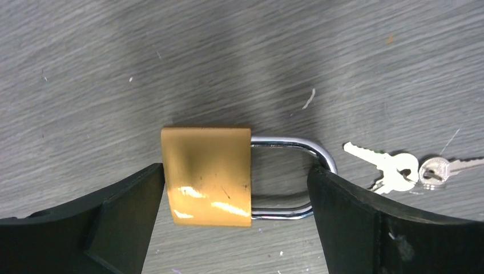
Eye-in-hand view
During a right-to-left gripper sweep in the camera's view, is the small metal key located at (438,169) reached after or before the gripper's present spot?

before

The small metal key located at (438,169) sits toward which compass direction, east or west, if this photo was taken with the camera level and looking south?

west

